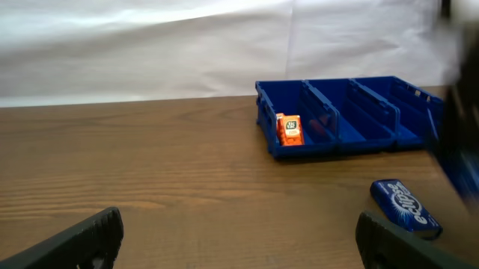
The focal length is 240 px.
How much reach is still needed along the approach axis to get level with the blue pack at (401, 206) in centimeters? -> 15.5 centimetres
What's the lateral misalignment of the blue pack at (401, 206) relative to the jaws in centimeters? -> right by 18.5 centimetres
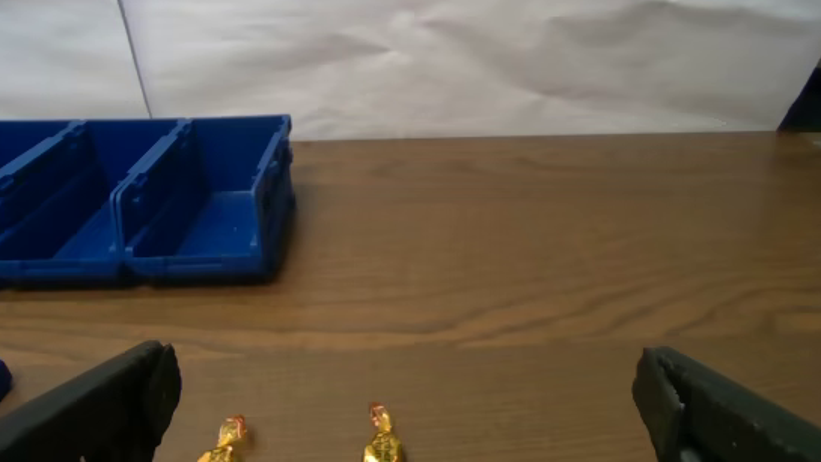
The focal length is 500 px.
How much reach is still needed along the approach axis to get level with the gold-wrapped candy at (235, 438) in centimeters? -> 9.3 centimetres
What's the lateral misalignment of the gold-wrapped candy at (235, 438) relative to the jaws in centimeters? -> left by 9.5 centimetres
